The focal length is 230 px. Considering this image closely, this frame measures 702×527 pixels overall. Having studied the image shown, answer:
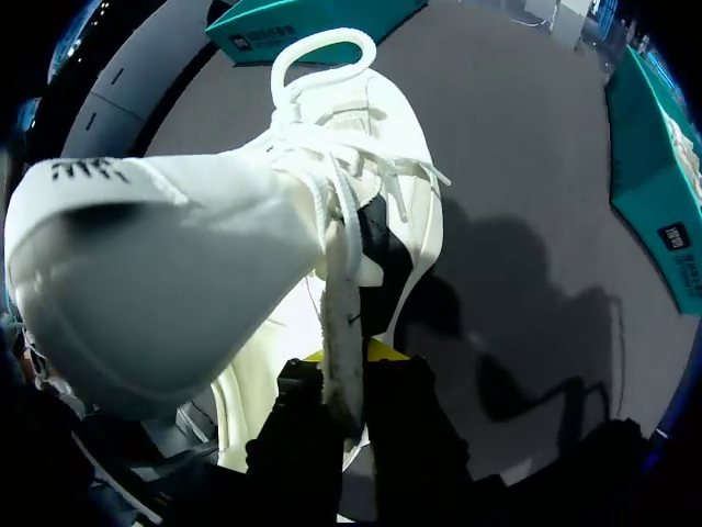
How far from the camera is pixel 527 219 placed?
189 mm

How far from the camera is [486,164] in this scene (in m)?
0.21

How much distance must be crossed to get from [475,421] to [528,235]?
204 millimetres

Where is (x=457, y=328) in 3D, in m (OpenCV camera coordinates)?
(0.097, 0.072, 0.199)

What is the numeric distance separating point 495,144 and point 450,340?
21.6cm

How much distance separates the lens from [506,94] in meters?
0.20

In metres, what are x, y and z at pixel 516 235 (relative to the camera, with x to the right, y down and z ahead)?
(0.160, -0.017, 0.192)

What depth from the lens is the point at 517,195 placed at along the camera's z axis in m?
0.19

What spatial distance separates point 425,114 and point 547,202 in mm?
173

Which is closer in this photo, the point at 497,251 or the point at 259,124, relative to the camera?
the point at 497,251

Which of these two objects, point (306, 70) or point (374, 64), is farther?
point (306, 70)

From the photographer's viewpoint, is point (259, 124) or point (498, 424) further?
point (259, 124)

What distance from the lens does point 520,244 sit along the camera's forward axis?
189 mm

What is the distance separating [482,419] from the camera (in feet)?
0.57

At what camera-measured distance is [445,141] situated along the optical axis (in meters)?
0.22

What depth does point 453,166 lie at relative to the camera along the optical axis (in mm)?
217

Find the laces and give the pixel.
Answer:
[351,216]

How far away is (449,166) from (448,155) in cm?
1.4
